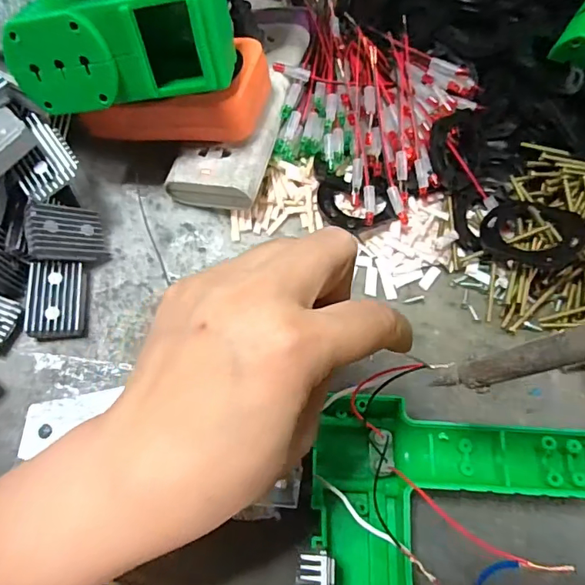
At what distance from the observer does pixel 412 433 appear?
0.263m

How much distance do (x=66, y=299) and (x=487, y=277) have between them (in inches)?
10.65

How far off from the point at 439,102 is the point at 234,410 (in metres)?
0.275

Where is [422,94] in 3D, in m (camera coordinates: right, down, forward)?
(0.088, -0.135, 0.326)

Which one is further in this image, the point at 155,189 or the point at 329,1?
the point at 329,1

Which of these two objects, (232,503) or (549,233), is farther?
(549,233)

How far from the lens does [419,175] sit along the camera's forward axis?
0.314 m

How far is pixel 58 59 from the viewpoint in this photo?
0.788 ft

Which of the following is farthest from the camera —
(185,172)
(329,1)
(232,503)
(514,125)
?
(329,1)

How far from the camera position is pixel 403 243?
1.035 ft

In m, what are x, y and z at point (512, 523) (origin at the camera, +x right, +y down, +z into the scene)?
(0.123, 0.130, 0.269)

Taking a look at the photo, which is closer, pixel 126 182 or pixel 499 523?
pixel 499 523

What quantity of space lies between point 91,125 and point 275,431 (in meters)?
0.276

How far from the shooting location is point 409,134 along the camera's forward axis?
1.042 ft

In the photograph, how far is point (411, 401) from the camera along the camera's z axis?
0.291 metres

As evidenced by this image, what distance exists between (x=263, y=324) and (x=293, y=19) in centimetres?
30.0

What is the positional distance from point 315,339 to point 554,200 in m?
0.269

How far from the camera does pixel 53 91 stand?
251mm

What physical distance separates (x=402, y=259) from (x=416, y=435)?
114 mm

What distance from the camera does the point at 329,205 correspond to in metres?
0.320

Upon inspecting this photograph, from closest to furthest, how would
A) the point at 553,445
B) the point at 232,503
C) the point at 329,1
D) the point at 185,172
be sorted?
the point at 232,503 → the point at 553,445 → the point at 185,172 → the point at 329,1

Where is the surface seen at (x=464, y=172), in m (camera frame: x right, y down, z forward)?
(0.117, -0.082, 0.329)

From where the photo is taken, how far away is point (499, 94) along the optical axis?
346mm
